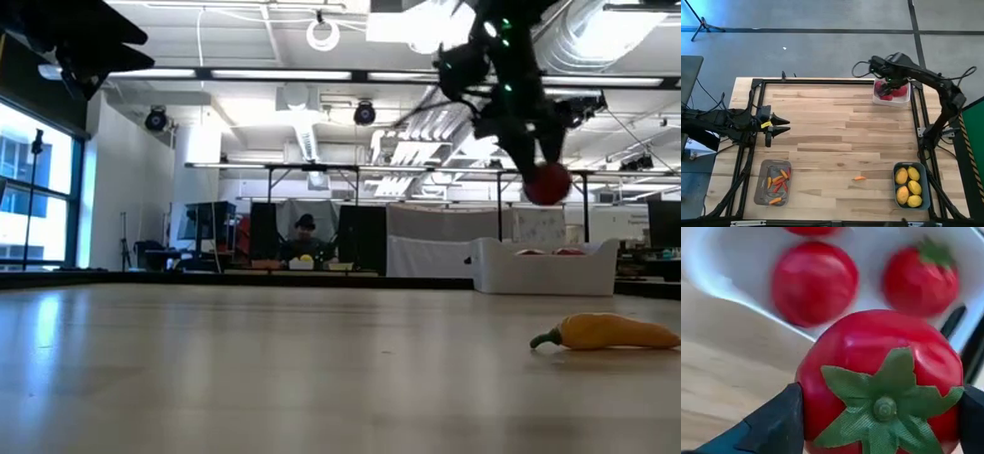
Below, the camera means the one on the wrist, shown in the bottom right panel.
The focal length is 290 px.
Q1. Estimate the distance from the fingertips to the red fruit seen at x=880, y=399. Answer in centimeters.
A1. About 1.9 centimeters.

